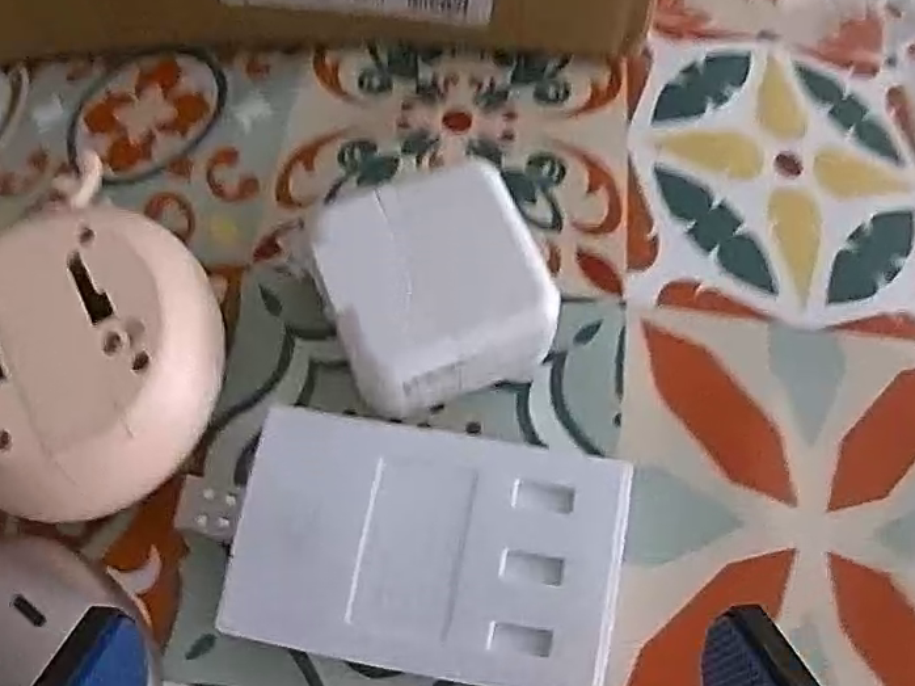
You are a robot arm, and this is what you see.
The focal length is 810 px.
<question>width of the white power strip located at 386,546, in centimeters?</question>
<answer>4.7 cm</answer>
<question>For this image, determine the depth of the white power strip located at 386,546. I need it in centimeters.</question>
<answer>15.5 cm</answer>
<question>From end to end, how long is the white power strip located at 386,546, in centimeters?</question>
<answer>8.9 cm</answer>
